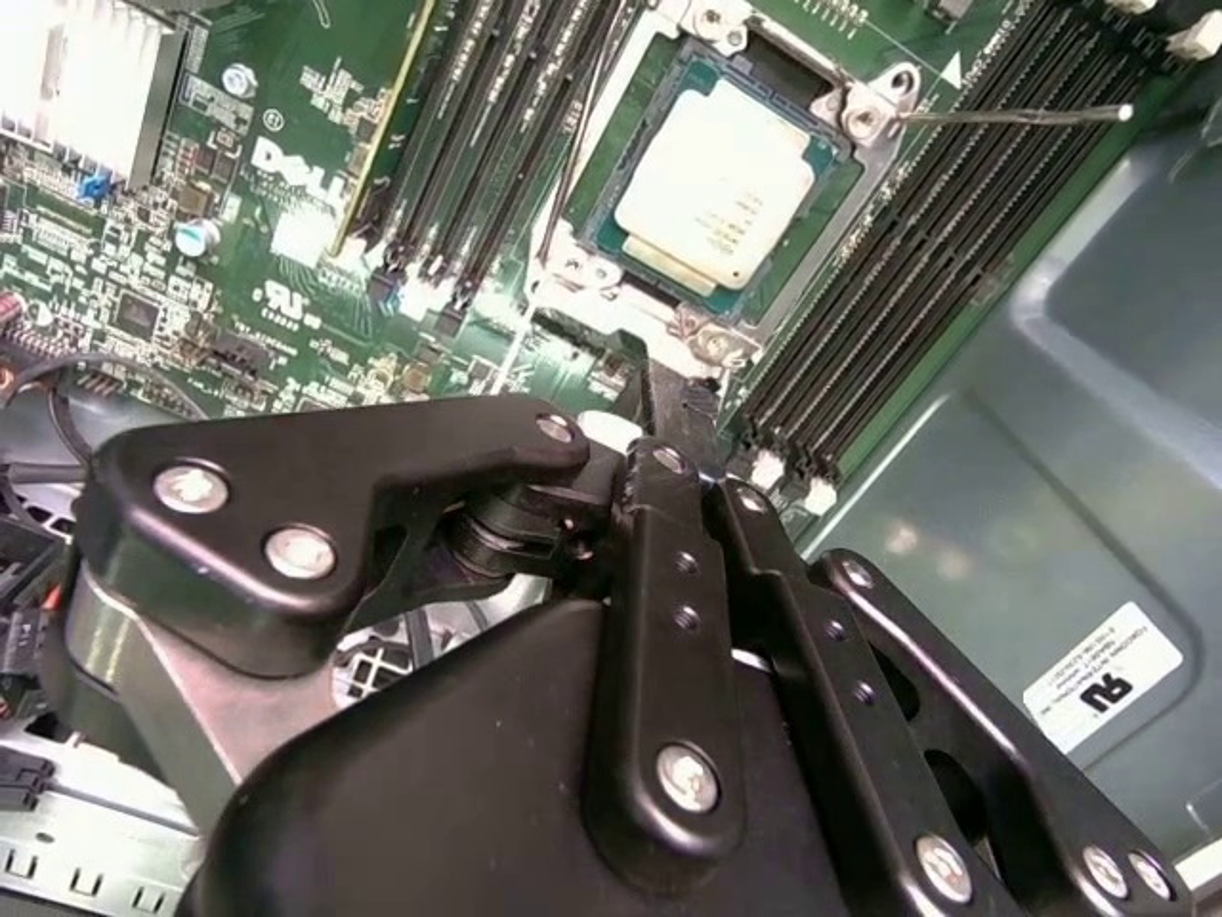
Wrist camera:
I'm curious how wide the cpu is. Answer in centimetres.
About 4.2 centimeters
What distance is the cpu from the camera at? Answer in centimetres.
About 19.6 centimeters
